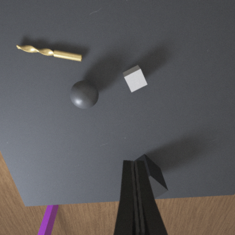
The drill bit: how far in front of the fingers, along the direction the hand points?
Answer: About 6.9 in
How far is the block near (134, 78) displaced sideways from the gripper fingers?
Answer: Right: 0.5 in
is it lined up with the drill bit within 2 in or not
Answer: Nope
